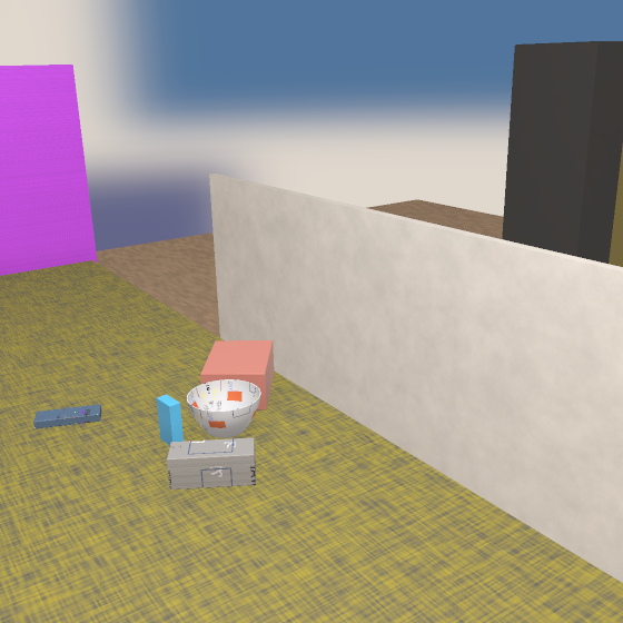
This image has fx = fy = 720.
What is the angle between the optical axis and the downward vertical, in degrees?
71
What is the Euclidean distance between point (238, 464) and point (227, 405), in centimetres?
18.2
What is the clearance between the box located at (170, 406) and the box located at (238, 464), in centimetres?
5.6
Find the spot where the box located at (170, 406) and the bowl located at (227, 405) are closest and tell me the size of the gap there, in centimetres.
1.7
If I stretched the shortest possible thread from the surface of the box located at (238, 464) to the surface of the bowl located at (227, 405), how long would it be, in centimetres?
5.6
